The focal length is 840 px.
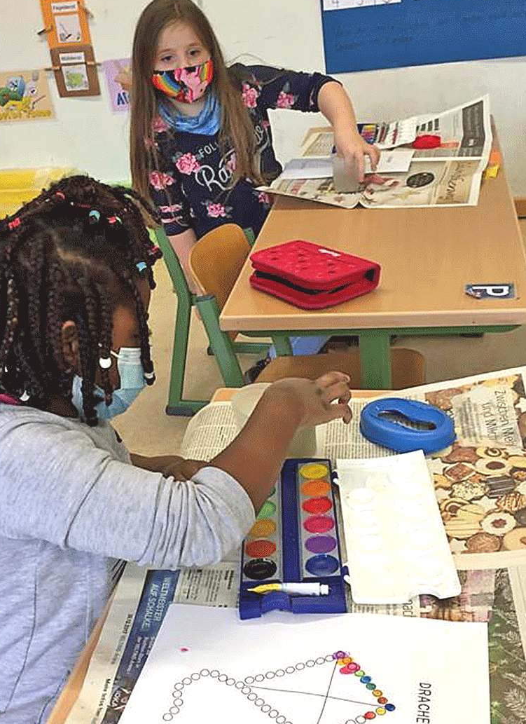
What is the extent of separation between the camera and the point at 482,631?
701 millimetres

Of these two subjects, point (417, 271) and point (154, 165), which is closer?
point (417, 271)

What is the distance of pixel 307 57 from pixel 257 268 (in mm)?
2046

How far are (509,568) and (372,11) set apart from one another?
2755 mm

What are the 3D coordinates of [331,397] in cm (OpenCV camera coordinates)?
(8, 4, 97)

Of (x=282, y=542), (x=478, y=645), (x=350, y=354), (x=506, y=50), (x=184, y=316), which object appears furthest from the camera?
(x=506, y=50)

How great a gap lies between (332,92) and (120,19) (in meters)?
1.54

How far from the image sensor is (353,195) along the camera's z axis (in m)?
1.83

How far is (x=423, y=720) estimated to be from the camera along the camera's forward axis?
63 cm

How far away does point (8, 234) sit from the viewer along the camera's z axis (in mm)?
760

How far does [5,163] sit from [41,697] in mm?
3153

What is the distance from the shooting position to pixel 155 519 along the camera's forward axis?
70 cm

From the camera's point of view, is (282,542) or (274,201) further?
(274,201)

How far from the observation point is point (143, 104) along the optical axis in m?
1.98

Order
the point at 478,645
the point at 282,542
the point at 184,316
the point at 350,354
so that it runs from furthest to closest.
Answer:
the point at 184,316
the point at 350,354
the point at 282,542
the point at 478,645

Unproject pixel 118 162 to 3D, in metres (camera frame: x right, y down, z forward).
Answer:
(-0.60, -0.83, 3.50)

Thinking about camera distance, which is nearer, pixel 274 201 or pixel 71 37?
pixel 274 201

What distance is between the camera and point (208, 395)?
2433 millimetres

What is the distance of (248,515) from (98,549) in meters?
0.14

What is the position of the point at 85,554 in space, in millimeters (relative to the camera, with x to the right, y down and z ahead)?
(-169, 183, 802)

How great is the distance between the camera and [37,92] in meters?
3.42

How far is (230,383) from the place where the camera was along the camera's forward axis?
1.77 meters

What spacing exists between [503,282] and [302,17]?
2.15 m
